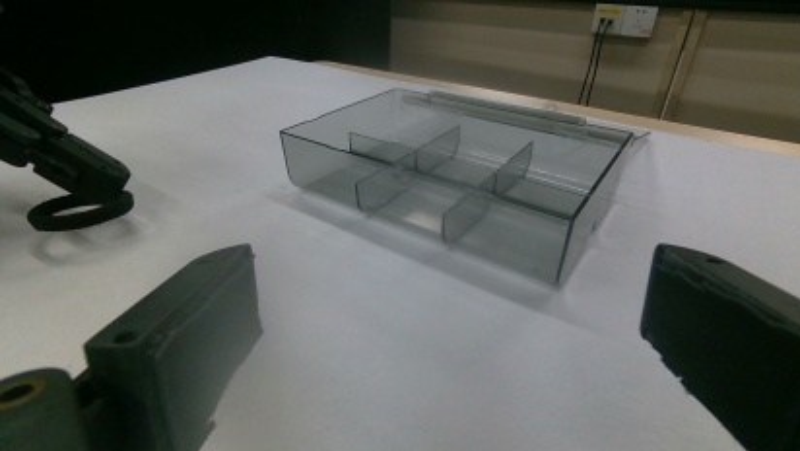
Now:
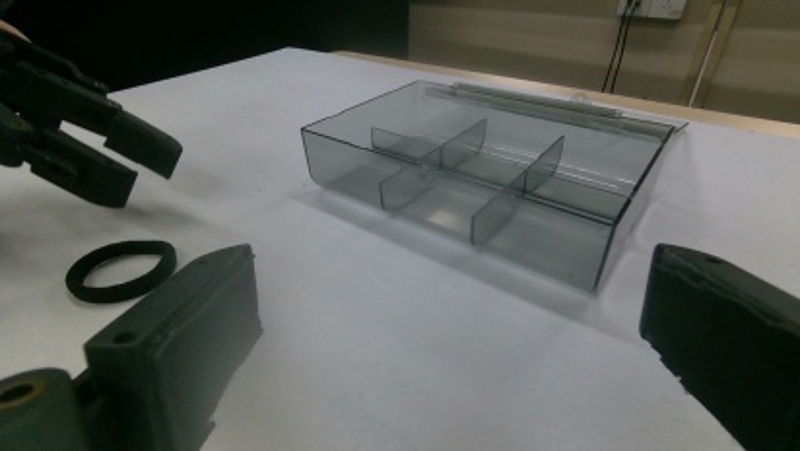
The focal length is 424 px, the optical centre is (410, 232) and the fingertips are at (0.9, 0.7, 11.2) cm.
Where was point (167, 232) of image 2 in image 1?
[146, 231]
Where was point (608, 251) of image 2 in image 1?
[567, 247]
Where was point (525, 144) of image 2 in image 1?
[498, 150]
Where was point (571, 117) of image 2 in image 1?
[540, 124]
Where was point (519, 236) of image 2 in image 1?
[489, 234]
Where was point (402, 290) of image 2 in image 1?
[377, 285]
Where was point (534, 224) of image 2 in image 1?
[504, 223]
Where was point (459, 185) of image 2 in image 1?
[432, 187]
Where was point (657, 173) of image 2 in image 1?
[618, 177]
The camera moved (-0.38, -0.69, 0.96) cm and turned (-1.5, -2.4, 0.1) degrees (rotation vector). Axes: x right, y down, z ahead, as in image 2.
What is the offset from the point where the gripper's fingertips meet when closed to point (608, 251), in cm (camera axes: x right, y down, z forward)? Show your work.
In image 1: (567, 247)
Lens distortion: small
Corrected for the turn = (567, 247) rotated by (1.5, 2.4, -0.1) degrees = (587, 236)
Shift in x = 587 - 608 = -21 px
Pixels from centre = 587 - 410 = 177 px
Depth = (focal length * move right - pixels from centre * move ahead) / shift = (424 * (-0.38) - 177 * 0.96) / (-21) = (-161.12 - 169.92) / (-21) = -331.04 / (-21) = 15.8 cm
Right of the camera = (x - centre x) * depth / focal length = (608 - 410) * 15.8 / 424 = 7.4 cm
Down from the camera = (y - centre y) * depth / focal length = (251 - 232) * 15.8 / 424 = 0.7 cm
From the fingertips = (right, down, depth) - fingertips = (7.4, 0.7, 15.8) - (0.9, 0.7, 11.2) = (6.5, 0.0, 4.6) cm
Would the fingertips close on that exact spot? no
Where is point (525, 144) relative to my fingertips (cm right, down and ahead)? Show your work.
In image 1: (498, 150)
Lens distortion: small
Corrected for the turn = (498, 150) rotated by (1.5, 2.4, -0.1) degrees = (517, 137)
Shift in x = 517 - 525 = -8 px, too small to triangulate
Depth by eye ~ 30.0 cm
Right of the camera = (x - centre x) * depth / focal length = (525 - 410) * 30.0 / 424 = 8.1 cm
Down from the camera = (y - centre y) * depth / focal length = (144 - 232) * 30.0 / 424 = -6.2 cm
From the fingertips = (right, down, depth) - fingertips = (8.1, -6.2, 30.0) - (0.9, 0.7, 11.2) = (7.2, -6.9, 18.8) cm
Would the fingertips close on that exact spot? no
